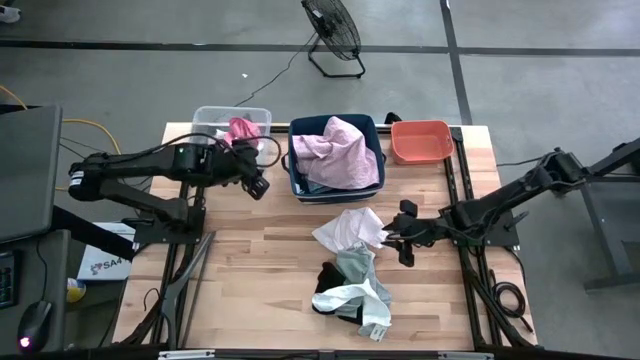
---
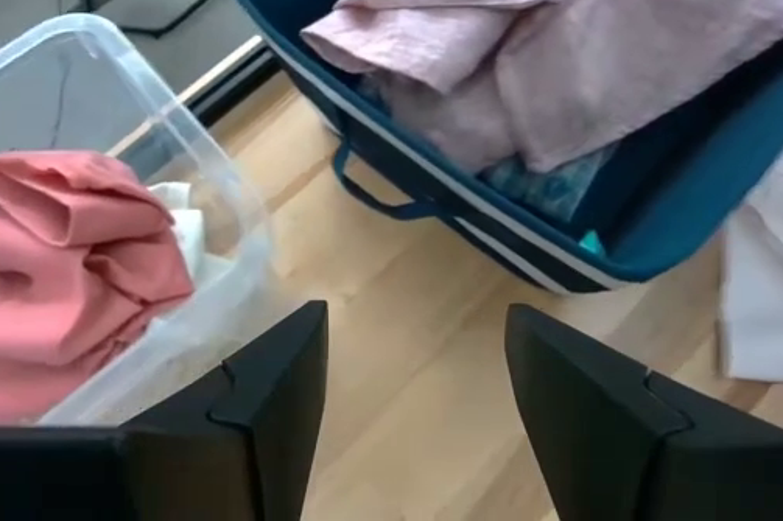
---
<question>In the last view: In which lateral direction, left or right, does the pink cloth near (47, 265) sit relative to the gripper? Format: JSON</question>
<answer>{"estimate": "left"}</answer>
